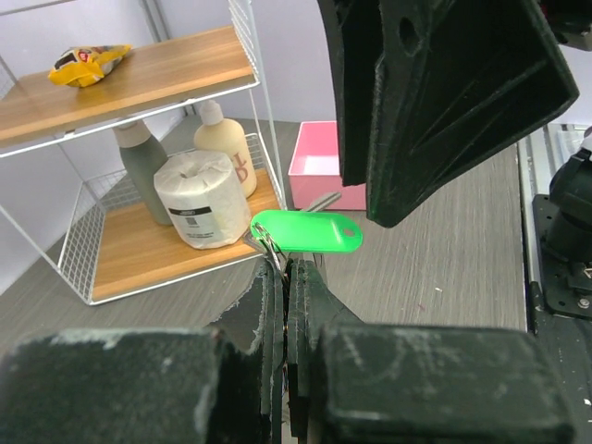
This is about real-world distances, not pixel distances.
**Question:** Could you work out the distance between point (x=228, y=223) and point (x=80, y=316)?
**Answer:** around 237 millimetres

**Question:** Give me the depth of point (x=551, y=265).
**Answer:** around 442 millimetres

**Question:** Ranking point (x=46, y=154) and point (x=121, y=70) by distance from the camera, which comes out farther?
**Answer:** point (x=46, y=154)

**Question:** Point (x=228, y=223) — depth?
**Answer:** around 502 millimetres

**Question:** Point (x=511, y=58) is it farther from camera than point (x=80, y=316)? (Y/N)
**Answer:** N

